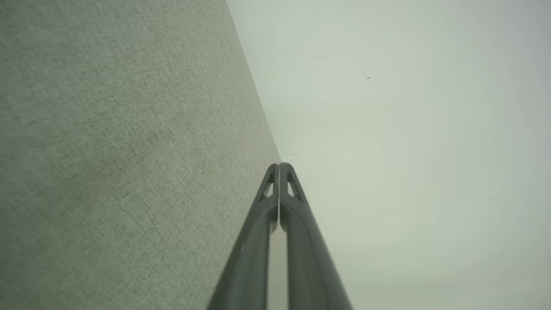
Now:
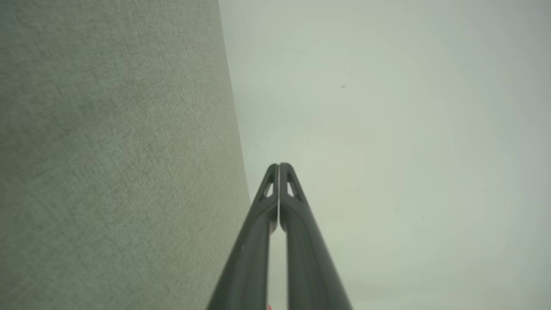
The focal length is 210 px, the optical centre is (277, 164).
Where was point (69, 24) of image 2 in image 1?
[131, 77]
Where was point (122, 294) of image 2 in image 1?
[199, 292]
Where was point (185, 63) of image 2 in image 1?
[219, 89]
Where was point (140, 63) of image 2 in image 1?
[184, 96]
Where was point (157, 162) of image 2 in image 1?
[210, 176]
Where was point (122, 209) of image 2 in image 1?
[189, 217]
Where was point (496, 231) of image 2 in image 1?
out of view
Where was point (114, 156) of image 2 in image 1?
[177, 174]
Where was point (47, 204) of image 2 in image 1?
[136, 216]
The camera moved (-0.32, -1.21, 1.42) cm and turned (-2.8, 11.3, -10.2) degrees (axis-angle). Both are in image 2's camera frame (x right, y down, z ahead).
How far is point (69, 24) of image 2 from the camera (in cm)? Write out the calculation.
In image 1: (131, 77)
Lens distortion: too large to triangulate
Depth by eye ≈ 10.9 cm
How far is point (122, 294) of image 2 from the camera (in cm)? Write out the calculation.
In image 1: (199, 292)
Lens distortion: too large to triangulate
Depth by eye ≈ 15.1 cm
